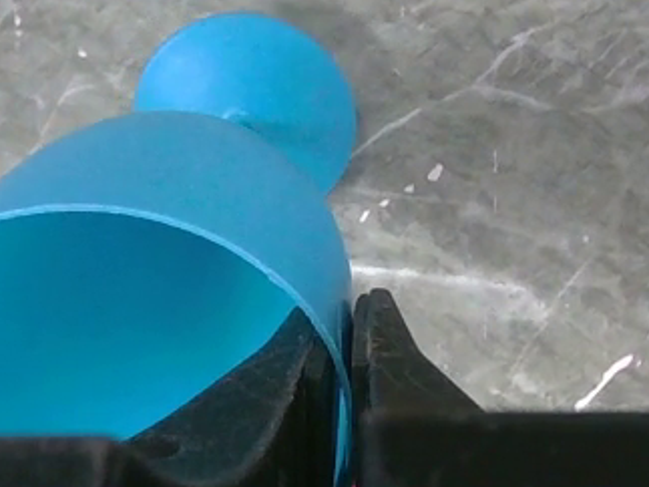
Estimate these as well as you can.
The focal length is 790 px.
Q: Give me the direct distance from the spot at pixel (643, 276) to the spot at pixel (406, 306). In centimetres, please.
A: 9
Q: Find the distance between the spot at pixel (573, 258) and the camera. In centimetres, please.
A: 29
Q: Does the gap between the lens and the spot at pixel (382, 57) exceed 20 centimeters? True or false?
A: True.
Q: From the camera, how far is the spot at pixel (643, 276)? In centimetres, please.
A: 29
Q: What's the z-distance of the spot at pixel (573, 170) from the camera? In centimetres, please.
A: 28
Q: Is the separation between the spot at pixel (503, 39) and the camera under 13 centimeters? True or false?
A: False.
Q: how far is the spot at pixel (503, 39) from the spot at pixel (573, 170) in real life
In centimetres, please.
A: 5
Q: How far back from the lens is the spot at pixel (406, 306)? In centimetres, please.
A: 30
